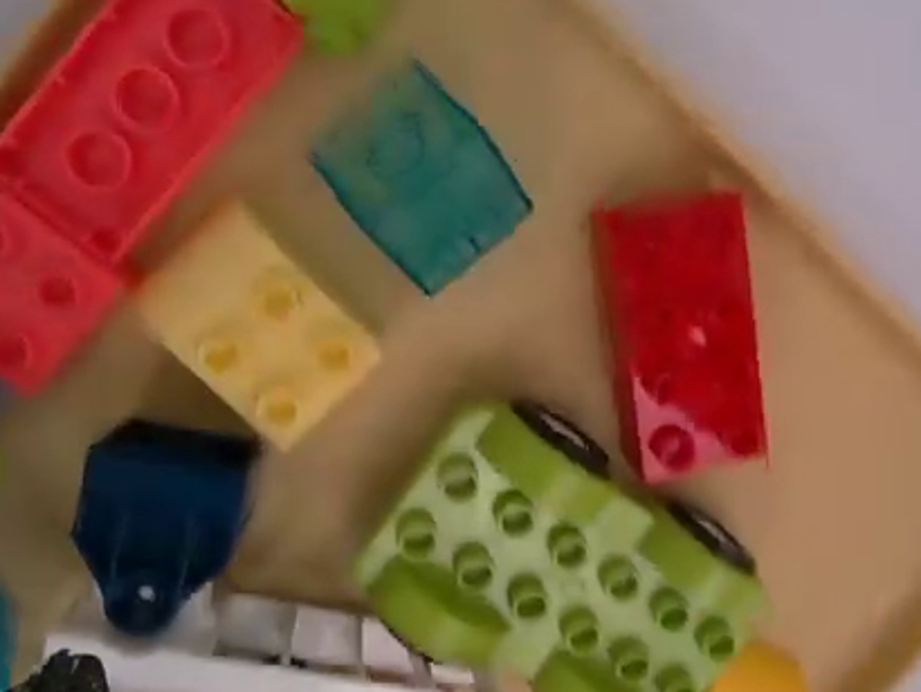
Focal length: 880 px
Q: Seen from the wrist camera, is moving the pale yellow block located at (261,324) toward the teal block located at (421,176) a move to the right or to the left?
A: right
Q: Vertically in the frame, which direction is the teal block located at (421,176) from the pale yellow block located at (261,324): down or up?
A: up
Q: Is the width of the pale yellow block located at (261,324) larger than 54 millimeters? (yes/no)
A: no
